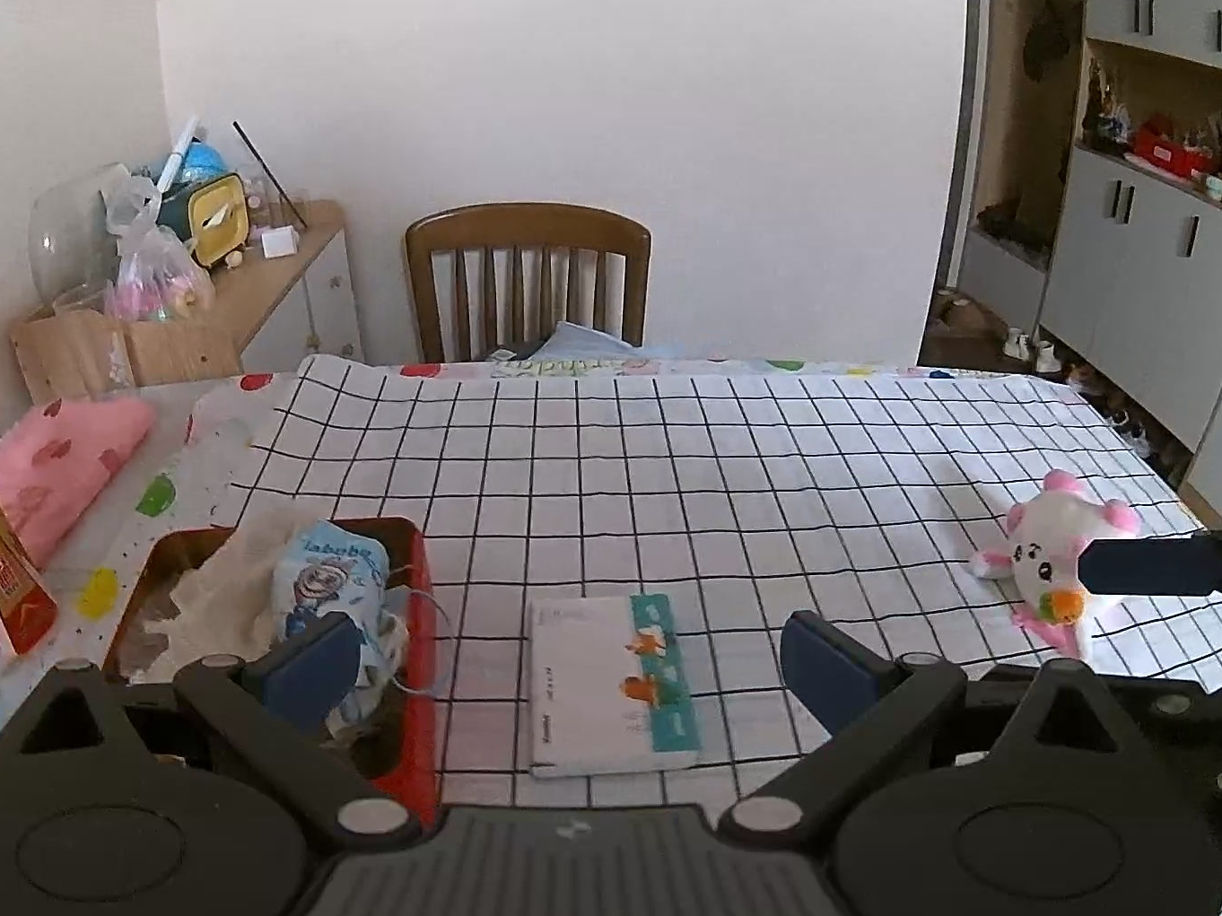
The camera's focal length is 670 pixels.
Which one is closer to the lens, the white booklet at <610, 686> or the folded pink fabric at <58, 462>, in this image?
the white booklet
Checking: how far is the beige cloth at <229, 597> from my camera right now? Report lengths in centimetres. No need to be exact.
31 cm
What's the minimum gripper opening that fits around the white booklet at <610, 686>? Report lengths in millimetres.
85 mm
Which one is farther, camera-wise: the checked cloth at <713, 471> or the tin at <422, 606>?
the checked cloth
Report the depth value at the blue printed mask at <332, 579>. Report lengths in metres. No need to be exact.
0.31 m
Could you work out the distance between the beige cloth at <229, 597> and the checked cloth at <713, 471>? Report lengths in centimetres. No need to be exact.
38 cm
